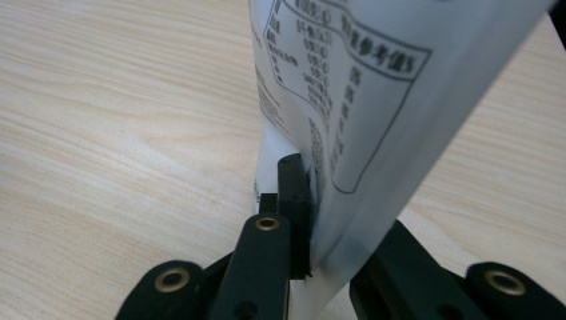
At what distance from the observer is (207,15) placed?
0.843 feet

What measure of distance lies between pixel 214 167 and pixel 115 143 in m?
0.060

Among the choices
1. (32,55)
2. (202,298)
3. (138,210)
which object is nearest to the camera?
(202,298)

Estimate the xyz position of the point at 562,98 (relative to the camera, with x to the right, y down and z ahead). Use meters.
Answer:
(0.233, -0.051, 0.240)

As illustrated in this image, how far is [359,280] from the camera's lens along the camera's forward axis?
0.071m

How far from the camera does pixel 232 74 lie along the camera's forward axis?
21.5 cm

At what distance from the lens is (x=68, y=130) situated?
0.171 m

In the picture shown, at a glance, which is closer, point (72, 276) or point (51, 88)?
point (72, 276)

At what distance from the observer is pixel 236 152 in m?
0.174

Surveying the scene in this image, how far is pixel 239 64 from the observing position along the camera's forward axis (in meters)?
0.221

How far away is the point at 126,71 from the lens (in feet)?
0.672

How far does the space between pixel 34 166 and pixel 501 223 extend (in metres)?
0.262

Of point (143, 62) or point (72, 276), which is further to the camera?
point (143, 62)

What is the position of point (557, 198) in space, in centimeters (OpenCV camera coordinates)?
(17.1, 2.4, 18.0)

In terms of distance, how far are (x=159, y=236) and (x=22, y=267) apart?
5.8 centimetres

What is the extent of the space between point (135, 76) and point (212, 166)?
9.6cm

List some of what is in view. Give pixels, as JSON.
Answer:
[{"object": "pouch", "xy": [373, 100]}]

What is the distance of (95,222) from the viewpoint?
14.2 centimetres
